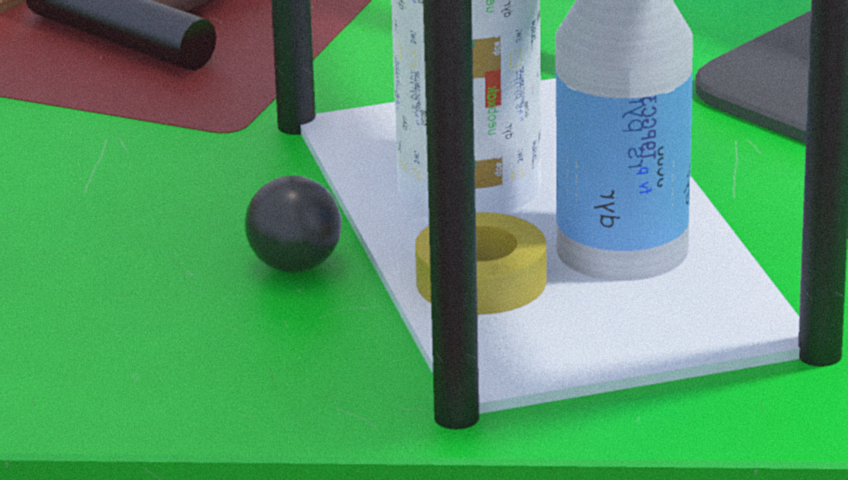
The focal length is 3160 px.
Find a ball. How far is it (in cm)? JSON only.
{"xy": [292, 224], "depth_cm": 136.9}
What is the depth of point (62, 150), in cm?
150.5
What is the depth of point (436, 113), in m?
1.21
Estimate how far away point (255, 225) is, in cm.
137.6
